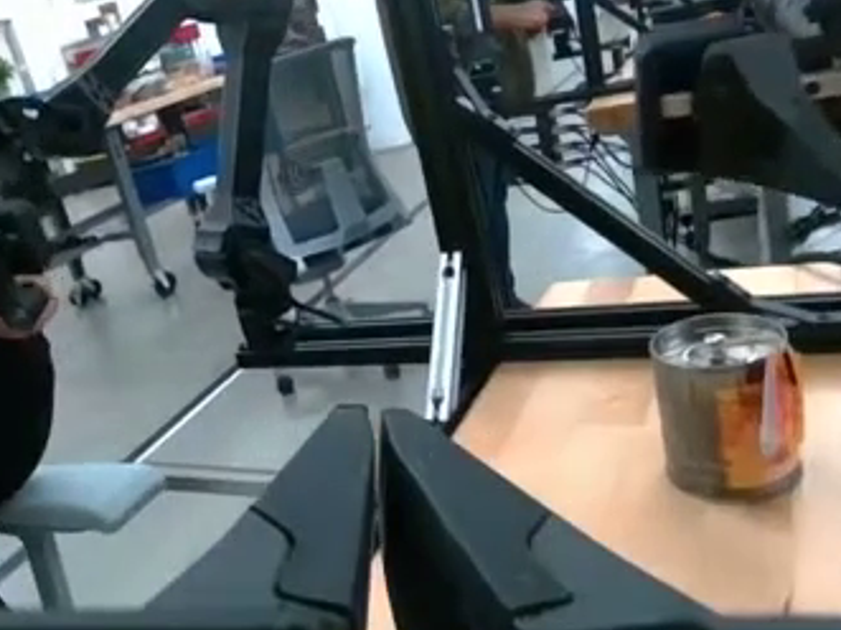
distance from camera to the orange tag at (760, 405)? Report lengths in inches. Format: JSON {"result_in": 18.2}
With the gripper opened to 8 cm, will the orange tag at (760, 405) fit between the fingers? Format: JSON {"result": true}
